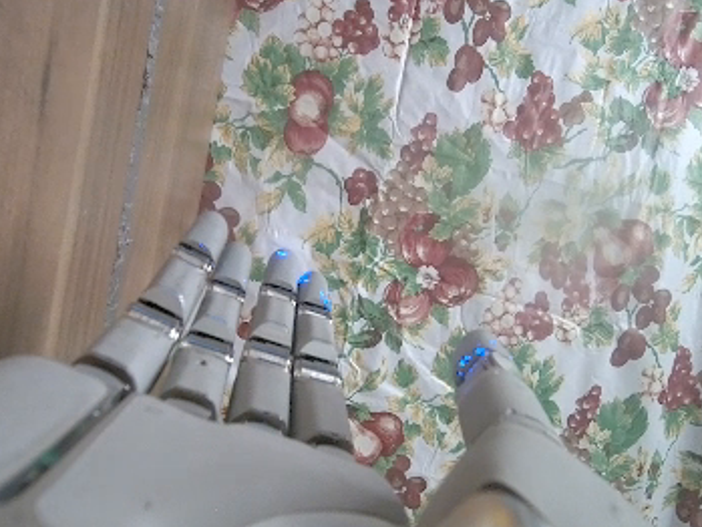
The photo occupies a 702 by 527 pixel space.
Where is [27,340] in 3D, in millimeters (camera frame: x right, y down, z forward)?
(-149, 33, 195)

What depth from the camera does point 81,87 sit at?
0.708 ft

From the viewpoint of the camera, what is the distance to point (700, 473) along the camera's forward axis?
66.8 centimetres

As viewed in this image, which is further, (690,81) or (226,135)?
(690,81)

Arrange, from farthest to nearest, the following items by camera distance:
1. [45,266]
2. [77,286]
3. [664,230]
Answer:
[664,230] > [77,286] > [45,266]

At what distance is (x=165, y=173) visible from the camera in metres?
0.385

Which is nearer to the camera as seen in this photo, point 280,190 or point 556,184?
point 280,190

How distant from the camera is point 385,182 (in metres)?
0.598

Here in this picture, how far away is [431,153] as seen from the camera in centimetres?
60.6

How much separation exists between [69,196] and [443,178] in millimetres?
472

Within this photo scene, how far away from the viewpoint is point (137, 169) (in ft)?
1.033

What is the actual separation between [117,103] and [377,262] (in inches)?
15.09

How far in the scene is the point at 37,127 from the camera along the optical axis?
0.183 metres

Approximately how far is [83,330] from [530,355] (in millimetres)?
555

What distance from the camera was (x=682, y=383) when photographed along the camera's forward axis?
0.674 m

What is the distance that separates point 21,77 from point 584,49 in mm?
654

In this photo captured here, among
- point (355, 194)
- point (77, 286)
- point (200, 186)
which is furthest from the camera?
point (355, 194)

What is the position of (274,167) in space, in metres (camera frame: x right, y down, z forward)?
(-0.098, -0.109, 0.577)

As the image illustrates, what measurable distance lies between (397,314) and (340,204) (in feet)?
0.501

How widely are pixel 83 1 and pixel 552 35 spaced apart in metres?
0.583

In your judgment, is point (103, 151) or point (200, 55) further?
point (200, 55)

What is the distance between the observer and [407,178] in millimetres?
602

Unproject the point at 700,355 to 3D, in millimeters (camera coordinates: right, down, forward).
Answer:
(505, 126, 677)
